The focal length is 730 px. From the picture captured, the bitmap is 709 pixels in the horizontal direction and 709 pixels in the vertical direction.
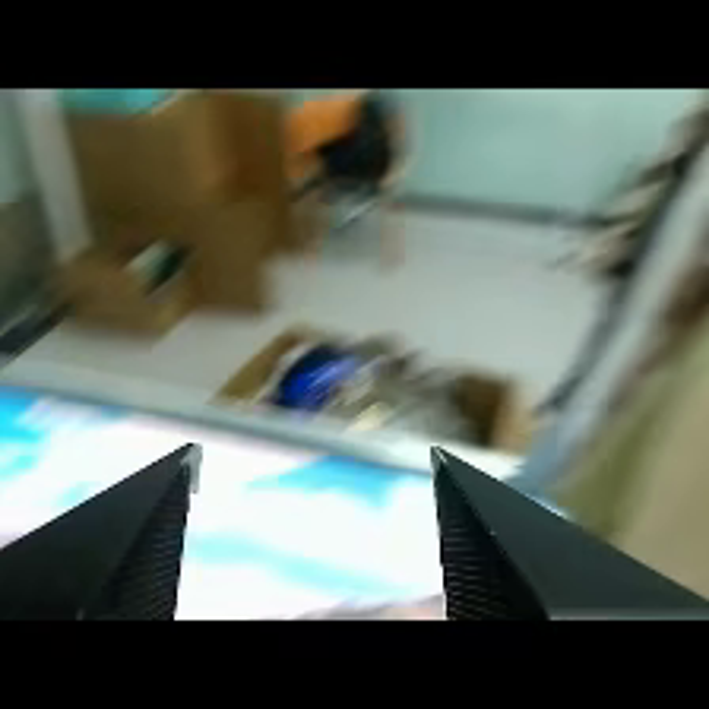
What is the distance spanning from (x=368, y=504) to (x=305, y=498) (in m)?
0.08

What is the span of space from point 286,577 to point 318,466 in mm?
206

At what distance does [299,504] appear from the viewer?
0.87m

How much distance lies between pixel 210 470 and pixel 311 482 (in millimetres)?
129

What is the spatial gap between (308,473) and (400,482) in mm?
118

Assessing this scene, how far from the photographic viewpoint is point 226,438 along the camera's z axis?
0.99 m

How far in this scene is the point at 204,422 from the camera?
3.301 ft

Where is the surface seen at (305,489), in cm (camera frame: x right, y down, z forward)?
(-0.3, 11.9, 90.1)

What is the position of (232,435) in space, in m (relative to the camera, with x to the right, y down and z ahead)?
(-0.103, 0.057, 0.993)

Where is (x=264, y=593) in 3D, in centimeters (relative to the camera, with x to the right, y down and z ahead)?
(-4.5, 20.6, 74.7)

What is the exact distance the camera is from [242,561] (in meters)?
0.78

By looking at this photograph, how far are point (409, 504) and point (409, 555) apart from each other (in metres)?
0.09

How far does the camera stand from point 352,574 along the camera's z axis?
78.1 centimetres

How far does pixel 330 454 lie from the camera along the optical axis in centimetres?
97.0

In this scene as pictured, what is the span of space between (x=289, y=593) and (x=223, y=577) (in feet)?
0.23

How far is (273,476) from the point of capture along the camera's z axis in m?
0.92

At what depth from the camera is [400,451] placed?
0.96 metres

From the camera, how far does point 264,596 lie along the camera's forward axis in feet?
2.43
